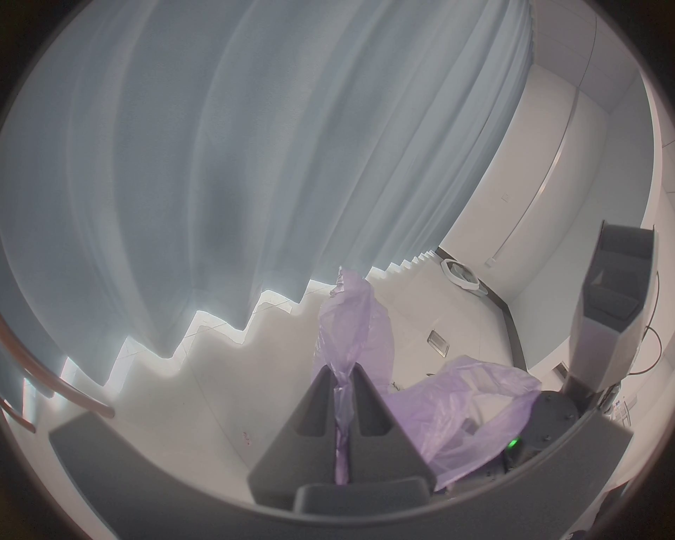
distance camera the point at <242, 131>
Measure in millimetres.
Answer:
approx. 202 mm
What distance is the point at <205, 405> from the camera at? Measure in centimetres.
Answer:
approx. 28.6 cm
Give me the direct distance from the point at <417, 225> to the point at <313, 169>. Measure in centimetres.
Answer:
approx. 68.2 cm
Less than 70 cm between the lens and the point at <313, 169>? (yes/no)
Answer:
yes
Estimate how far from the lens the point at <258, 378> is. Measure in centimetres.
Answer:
approx. 39.0 cm
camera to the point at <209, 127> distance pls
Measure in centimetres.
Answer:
approx. 18.8 cm
